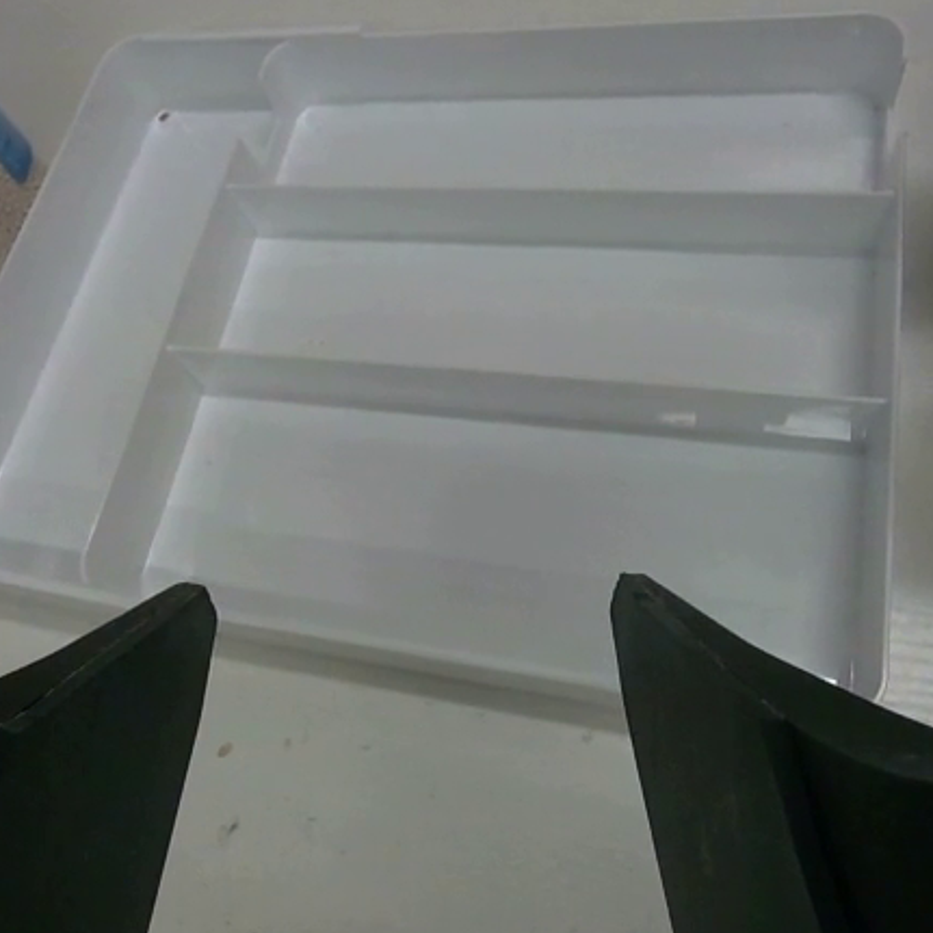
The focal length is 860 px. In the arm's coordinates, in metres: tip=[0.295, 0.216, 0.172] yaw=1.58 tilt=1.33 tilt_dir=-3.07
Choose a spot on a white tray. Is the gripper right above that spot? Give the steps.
White tray: at (388, 338)
Where the gripper would land: (546, 737)
Gap right in the image ≈ -0.053 m
Gap up in the image ≈ 0.162 m
Image right, in the arm's axes = (cos(yaw), sin(yaw)) = (cos(1.58), sin(1.58)) = (-0.009, 1.000)
Image up, in the arm's axes = (-sin(yaw), cos(yaw)) = (-1.000, -0.009)
Move = gap right × image right + gap up × image up = -0.053 × (-0.009, 1.000) + 0.162 × (-1.000, -0.009) = (-0.162, -0.054) m
Target = tip + move = (0.295, 0.216) + (-0.162, -0.054) = (0.133, 0.162) m
Distance to move = √((-0.162)² + (-0.054)²) = 0.171 m
Lined up (within 0.02 m)? 0.171 ≥ 0.02, so no
